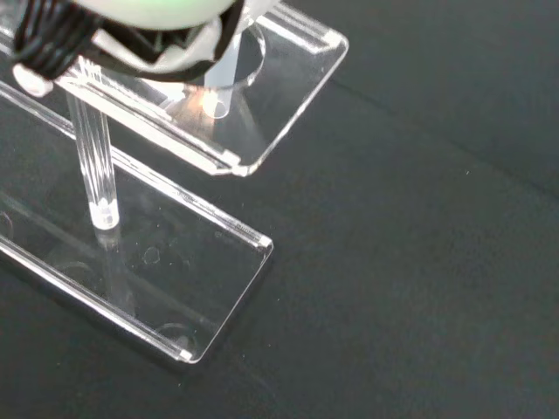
The scene depth at the spot at [287, 66] is 7.5 inches.
From the viewpoint of this photo, the spot at [421, 233] is 15.5 inches away.
The distance between the camera and the base plate at [175, 289] comes out to 13.1 inches.
